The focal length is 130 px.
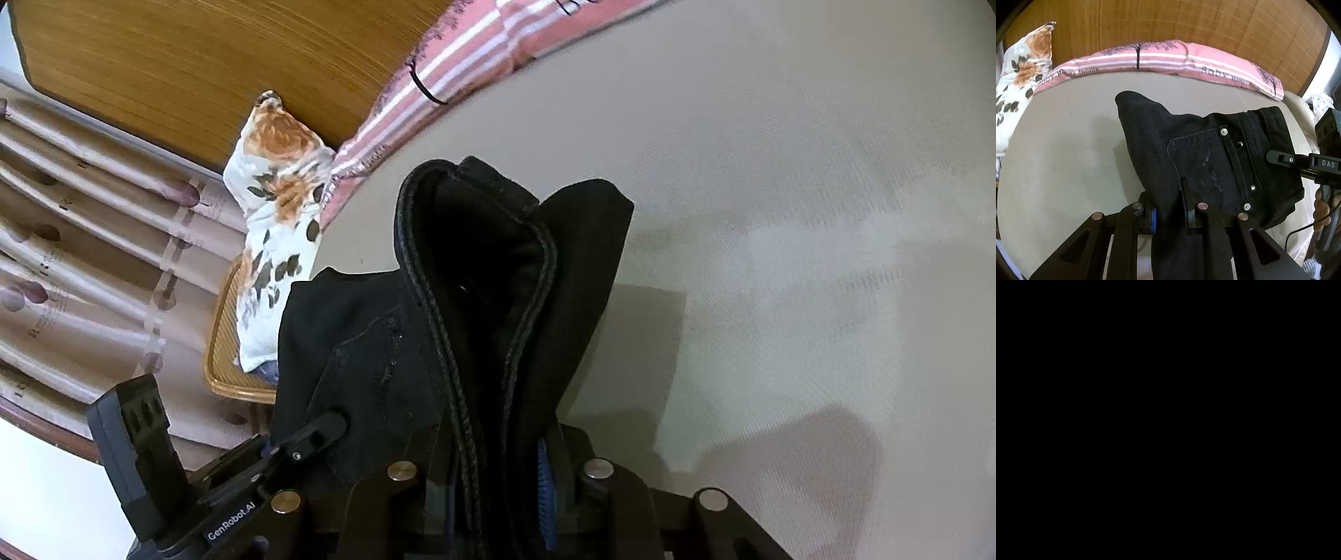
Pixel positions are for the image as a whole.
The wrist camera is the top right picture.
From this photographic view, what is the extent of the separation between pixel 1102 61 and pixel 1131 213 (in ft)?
1.306

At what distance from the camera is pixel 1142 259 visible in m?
0.137

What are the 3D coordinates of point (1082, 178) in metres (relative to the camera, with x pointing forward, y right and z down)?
(0.181, -0.143, 0.053)

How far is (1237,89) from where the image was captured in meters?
0.407

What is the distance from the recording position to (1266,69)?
0.472 metres

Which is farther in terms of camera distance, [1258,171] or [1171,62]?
[1171,62]

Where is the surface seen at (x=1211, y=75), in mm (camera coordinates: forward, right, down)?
(362, 133, -223)

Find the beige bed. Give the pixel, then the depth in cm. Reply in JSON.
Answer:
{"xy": [1060, 161], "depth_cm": 18.4}

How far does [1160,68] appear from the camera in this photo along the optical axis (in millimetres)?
342

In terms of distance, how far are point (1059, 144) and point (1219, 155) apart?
287 millimetres

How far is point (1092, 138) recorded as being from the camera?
220mm

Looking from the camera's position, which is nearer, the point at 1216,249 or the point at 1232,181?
the point at 1216,249

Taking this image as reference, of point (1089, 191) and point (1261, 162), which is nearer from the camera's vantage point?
point (1261, 162)

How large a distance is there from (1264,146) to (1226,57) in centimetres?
36.1

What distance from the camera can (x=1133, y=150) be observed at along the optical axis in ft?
0.360

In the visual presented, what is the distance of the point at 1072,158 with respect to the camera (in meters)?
0.192

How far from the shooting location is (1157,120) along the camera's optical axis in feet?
0.435

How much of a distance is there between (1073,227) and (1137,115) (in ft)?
0.644
